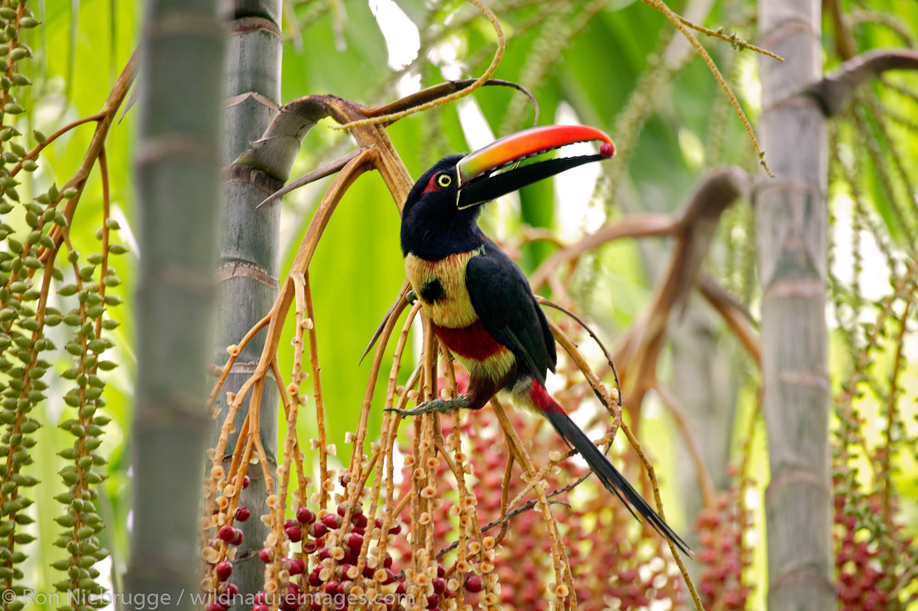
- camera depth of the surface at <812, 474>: 106.2 cm.
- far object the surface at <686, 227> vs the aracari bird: The surface at <686, 227>.
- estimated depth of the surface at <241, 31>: 87.7 cm.
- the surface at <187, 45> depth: 58.4 cm.
